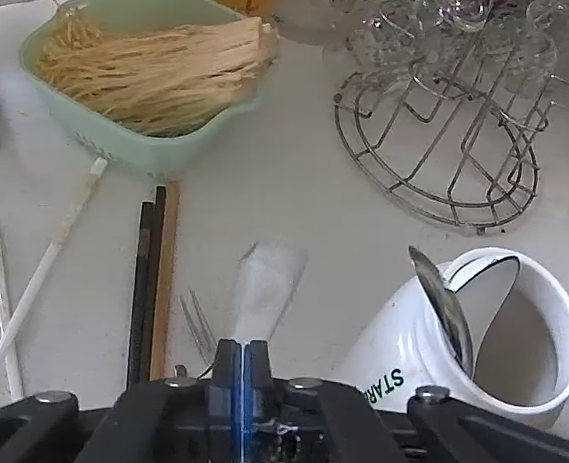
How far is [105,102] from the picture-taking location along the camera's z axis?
337mm

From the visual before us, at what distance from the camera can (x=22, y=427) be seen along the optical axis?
83 mm

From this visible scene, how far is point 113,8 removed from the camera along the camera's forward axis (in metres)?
0.379

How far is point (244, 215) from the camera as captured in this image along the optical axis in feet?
1.206

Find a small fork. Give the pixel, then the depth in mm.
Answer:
(198, 330), 315 mm

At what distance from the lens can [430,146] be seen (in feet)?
1.435

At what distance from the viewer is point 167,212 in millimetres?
352

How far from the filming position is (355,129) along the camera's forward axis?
0.432 m

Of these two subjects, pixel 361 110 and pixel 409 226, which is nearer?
pixel 409 226

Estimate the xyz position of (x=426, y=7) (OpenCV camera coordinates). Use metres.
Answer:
(0.094, -0.144, 0.353)

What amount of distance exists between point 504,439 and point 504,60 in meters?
0.386

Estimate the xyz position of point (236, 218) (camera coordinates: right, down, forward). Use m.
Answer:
(-0.030, -0.008, 0.364)

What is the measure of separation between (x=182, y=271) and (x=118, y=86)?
0.118 metres

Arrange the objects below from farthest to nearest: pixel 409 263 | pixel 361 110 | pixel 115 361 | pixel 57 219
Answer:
pixel 361 110
pixel 409 263
pixel 57 219
pixel 115 361

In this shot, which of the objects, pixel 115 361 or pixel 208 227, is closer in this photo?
pixel 115 361

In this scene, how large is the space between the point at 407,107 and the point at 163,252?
0.773 feet

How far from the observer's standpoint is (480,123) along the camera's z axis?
18.28 inches

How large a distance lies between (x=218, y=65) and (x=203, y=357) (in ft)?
0.534

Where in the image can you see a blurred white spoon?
(268, 283)

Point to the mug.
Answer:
[400, 353]
